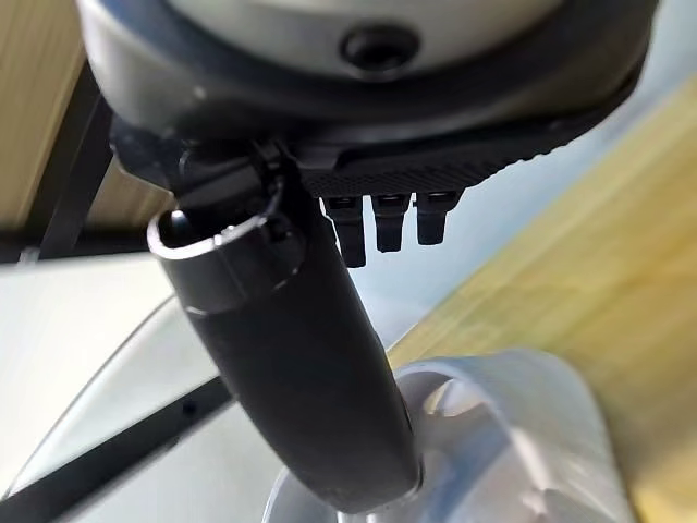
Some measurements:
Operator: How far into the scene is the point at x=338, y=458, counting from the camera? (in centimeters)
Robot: 8.5 cm
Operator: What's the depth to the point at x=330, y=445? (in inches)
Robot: 3.2 in
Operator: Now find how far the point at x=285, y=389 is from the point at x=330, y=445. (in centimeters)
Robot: 2.2 cm
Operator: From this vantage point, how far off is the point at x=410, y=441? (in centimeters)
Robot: 9.8 cm
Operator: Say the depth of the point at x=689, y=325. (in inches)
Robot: 6.7 in
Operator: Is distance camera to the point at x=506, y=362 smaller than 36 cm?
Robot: yes
